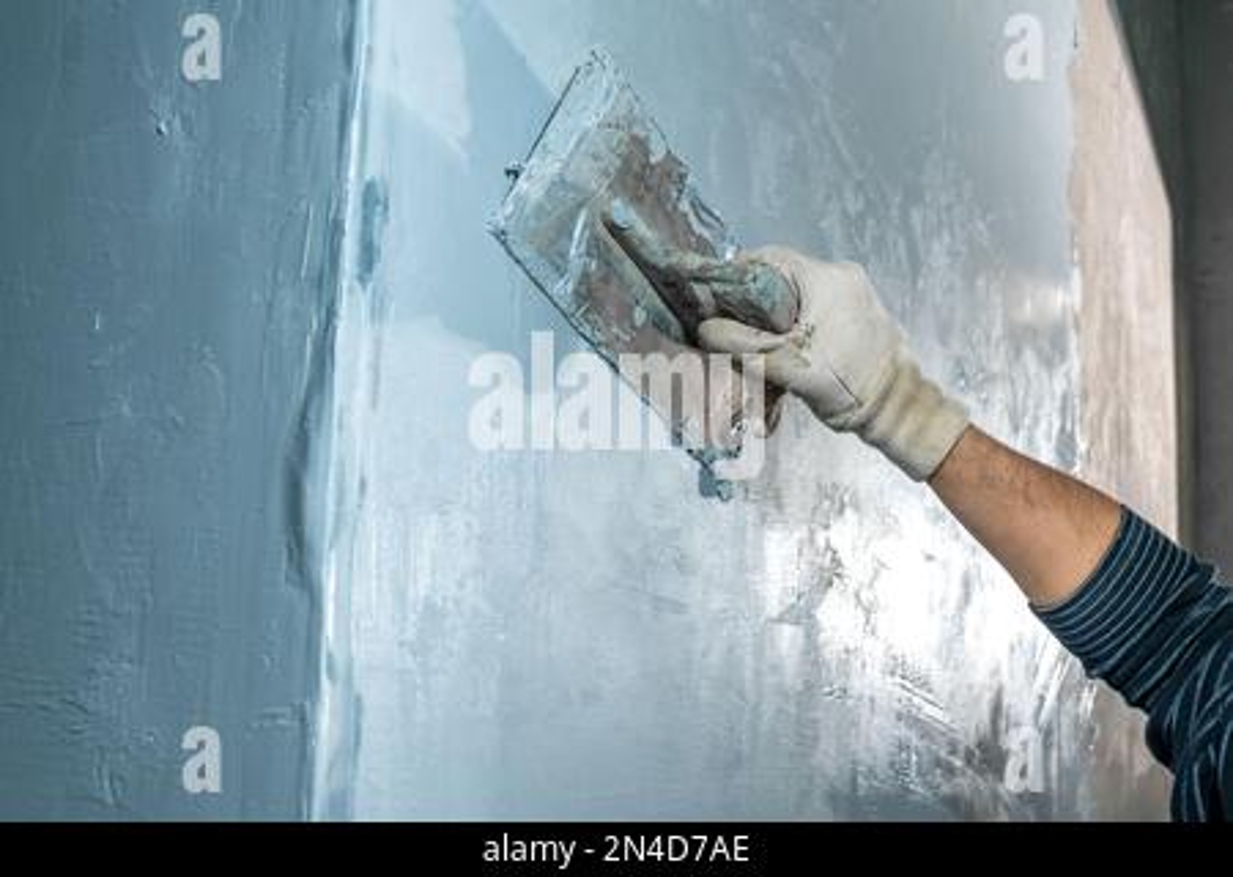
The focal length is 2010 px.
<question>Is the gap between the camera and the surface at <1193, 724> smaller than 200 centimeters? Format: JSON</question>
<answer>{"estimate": true}</answer>
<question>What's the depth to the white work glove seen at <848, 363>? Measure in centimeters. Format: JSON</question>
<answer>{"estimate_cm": 121.1}</answer>
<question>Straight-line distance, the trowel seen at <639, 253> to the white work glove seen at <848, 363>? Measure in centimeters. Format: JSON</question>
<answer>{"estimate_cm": 15.1}</answer>
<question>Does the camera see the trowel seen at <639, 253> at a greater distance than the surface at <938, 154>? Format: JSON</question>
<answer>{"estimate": false}</answer>
